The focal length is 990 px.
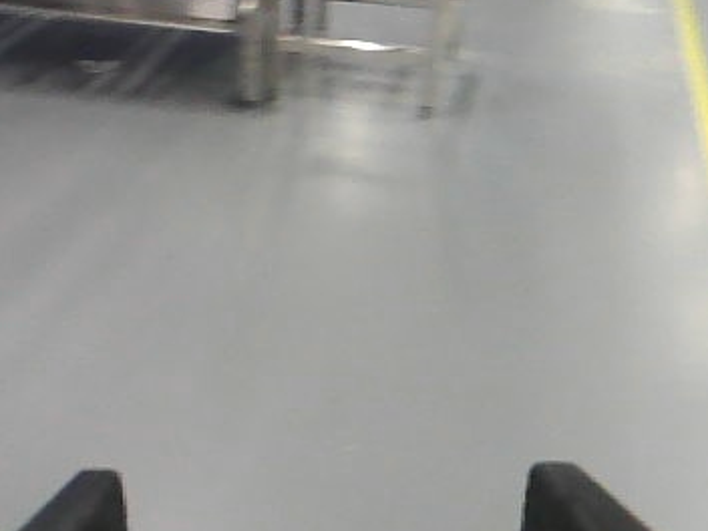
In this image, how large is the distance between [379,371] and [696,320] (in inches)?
27.39

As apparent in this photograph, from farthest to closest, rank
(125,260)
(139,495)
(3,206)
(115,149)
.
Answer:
(115,149) > (3,206) > (125,260) > (139,495)

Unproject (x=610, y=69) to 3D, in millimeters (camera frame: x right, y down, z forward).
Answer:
(872, -668, 3436)

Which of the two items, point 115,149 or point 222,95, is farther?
point 222,95

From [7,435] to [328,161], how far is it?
1.281 m

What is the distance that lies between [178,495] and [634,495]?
725 mm

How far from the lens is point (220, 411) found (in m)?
1.731

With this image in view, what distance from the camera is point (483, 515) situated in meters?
1.540

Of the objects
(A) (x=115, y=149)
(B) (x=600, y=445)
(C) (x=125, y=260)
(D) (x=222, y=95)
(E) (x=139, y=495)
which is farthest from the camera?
(D) (x=222, y=95)

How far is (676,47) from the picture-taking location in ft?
12.051

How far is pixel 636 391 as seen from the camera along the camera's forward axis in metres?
1.844

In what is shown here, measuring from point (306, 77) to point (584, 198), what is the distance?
3.645 feet

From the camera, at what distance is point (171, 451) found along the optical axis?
5.359ft

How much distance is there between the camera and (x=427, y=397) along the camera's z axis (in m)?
1.795

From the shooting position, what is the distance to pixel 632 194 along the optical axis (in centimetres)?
258.1

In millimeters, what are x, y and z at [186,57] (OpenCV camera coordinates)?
(-568, -703, 3359)

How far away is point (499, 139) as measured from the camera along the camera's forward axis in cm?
285.8

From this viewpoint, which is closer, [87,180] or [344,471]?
[344,471]

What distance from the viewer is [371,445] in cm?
167.3

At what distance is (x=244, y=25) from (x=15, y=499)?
5.699ft

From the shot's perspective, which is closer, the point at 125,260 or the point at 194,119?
the point at 125,260

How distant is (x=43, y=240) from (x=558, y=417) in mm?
1214

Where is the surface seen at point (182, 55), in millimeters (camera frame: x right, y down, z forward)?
(-584, -714, 3377)
